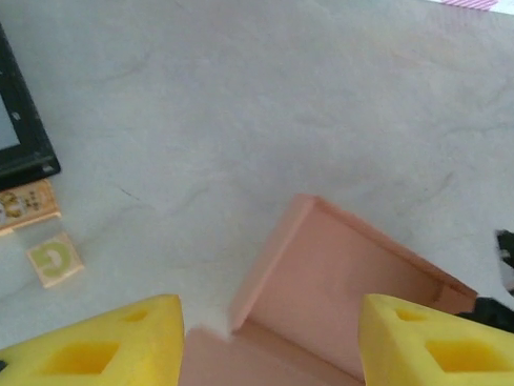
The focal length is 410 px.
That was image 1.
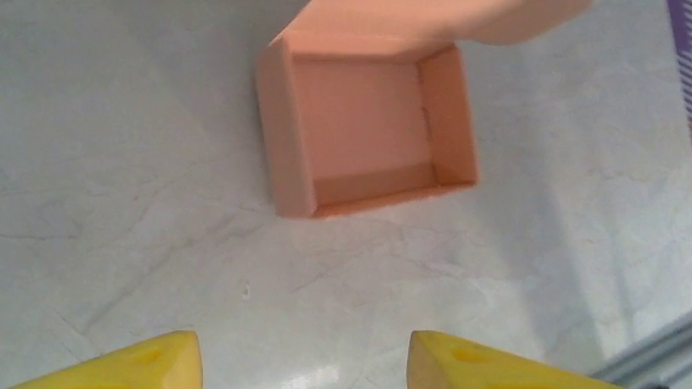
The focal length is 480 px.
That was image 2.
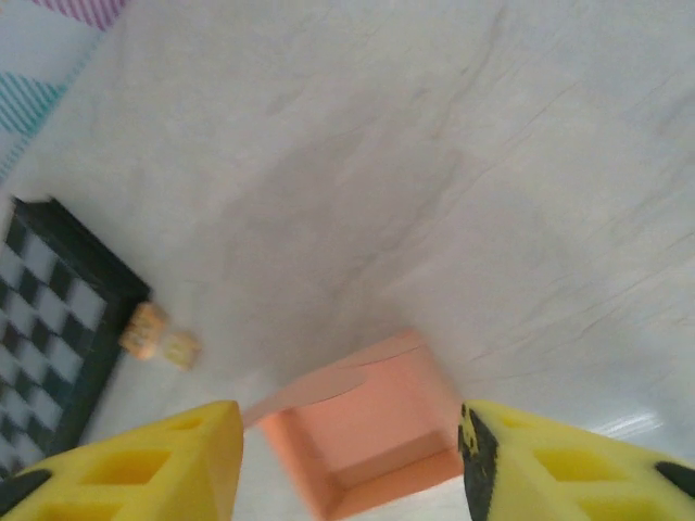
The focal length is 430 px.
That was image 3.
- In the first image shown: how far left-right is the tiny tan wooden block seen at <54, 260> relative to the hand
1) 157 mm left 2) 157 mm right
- 1) 157 mm left
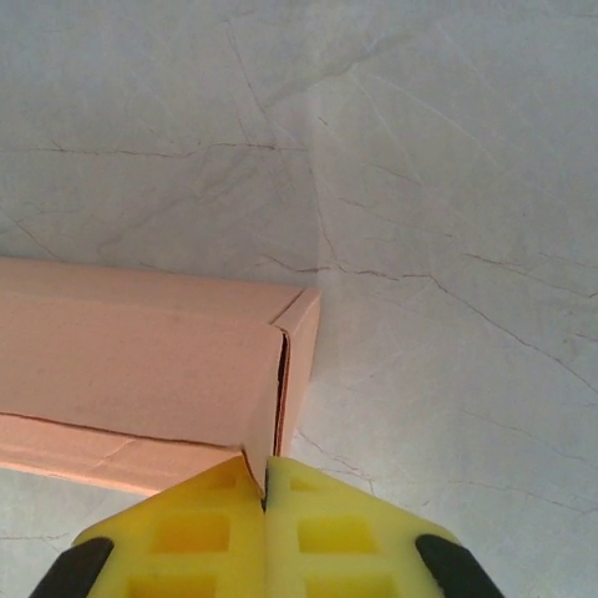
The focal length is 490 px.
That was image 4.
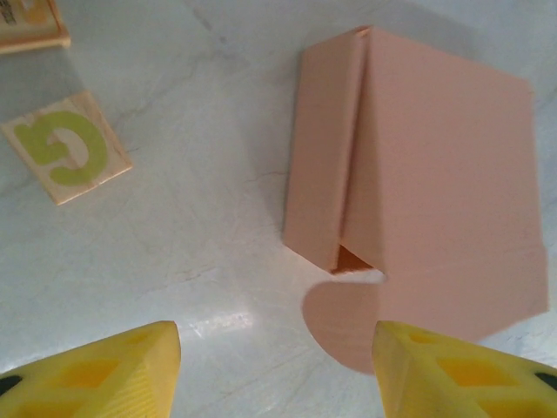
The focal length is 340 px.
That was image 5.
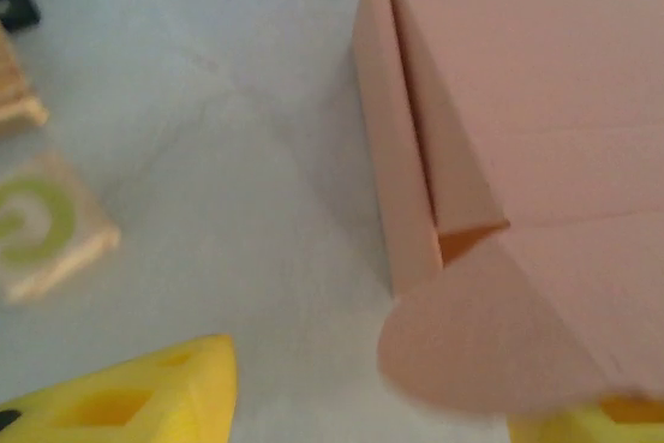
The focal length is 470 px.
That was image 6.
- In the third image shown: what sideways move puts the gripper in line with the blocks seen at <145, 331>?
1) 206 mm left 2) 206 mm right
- 1) 206 mm left
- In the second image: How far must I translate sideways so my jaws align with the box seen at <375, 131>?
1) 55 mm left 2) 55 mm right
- 2) 55 mm right
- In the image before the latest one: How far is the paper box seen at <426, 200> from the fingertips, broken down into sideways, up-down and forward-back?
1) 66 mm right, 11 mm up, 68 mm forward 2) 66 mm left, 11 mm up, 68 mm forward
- 1) 66 mm right, 11 mm up, 68 mm forward
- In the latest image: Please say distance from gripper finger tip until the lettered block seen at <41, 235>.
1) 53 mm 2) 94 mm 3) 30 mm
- 2) 94 mm
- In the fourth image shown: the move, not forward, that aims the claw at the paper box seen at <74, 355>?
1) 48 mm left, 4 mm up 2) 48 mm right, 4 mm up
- 1) 48 mm left, 4 mm up
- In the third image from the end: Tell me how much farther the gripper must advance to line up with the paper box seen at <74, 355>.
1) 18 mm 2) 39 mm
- 2) 39 mm
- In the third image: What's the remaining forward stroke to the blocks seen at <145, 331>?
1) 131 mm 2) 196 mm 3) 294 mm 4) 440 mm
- 3) 294 mm
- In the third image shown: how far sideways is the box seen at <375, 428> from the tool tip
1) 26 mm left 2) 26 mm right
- 2) 26 mm right
